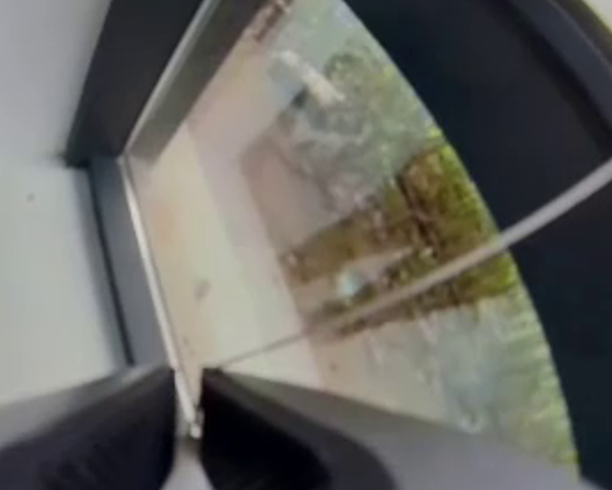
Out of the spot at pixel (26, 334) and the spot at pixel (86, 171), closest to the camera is the spot at pixel (26, 334).
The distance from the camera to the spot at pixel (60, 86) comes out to 45.0 cm.
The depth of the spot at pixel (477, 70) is 17.6 cm.
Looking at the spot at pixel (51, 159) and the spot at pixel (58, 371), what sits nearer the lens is the spot at pixel (58, 371).
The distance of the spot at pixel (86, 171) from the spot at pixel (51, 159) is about 8.4 cm.
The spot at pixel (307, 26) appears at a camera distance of 55.1 cm.
